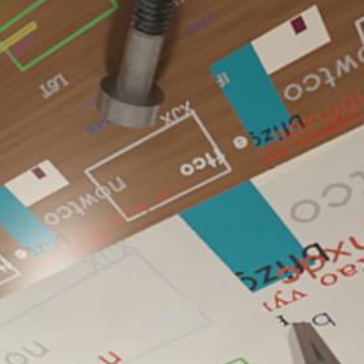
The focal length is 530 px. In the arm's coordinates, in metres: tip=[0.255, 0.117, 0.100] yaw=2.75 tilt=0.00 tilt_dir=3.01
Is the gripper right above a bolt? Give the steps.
Bolt: at (146, 32)
Spot straight below the gripper: (132, 50)
Offset right in the picture ≈ 0.007 m
Offset up in the picture ≈ 0.009 m
Picture right, in the arm's axes = (cos(yaw), sin(yaw)) = (cos(2.75), sin(2.75)) = (-0.924, 0.382)
Picture up, in the arm's axes = (-sin(yaw), cos(yaw)) = (-0.382, -0.924)
Move = offset right × picture right + offset up × picture up = 0.007 × (-0.924, 0.382) + 0.009 × (-0.382, -0.924) = (-0.010, -0.006) m
Goal = tip + move = (0.255, 0.117) + (-0.010, -0.006) = (0.245, 0.111) m
Distance to move = √((-0.010)² + (-0.006)²) = 0.012 m
Lined up (within 0.02 m)? 0.012 < 0.02, so yes
